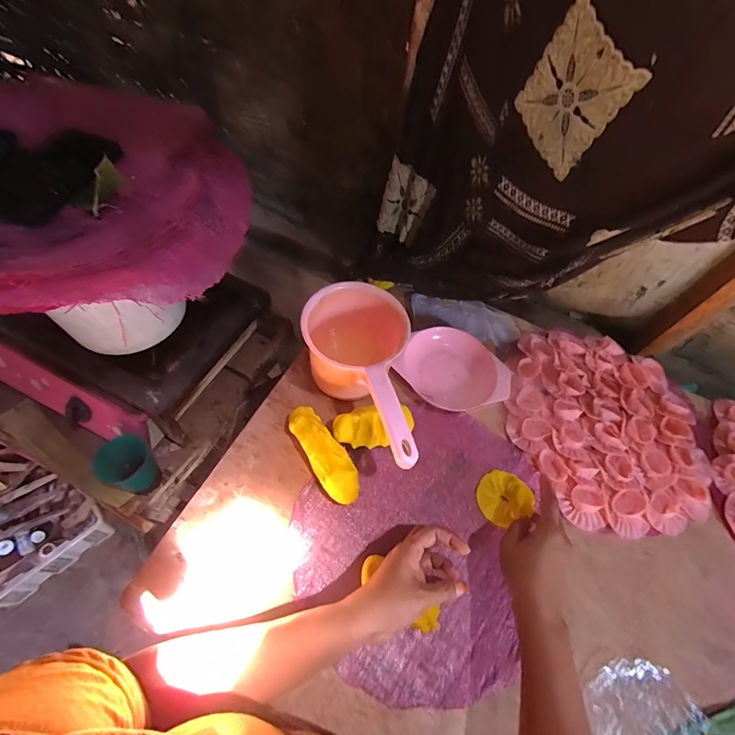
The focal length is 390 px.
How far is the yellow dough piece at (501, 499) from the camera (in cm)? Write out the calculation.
Opposite edges: (475, 499), (535, 499)
Actual span: about 8.2 cm
Span in the image = 535 - 475 = 60 px
Depth = focal length * actual span / span in the image = 390 * 8.2 / 60 = 53.3 cm
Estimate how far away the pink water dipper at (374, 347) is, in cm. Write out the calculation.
Opposite edges: (389, 293), (399, 467)
Actual span: about 23.8 cm
Span in the image = sqrt((399 - 389)^2 + (467 - 293)^2) = 174 px
Depth = focal length * actual span / span in the image = 390 * 23.8 / 174 = 53.3 cm
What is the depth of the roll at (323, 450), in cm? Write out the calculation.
Opposite edges: (296, 408), (354, 502)
Actual span: about 14.4 cm
Span in the image = sqrt((354 - 296)^2 + (502 - 408)^2) = 110 px
Depth = focal length * actual span / span in the image = 390 * 14.4 / 110 = 51.1 cm
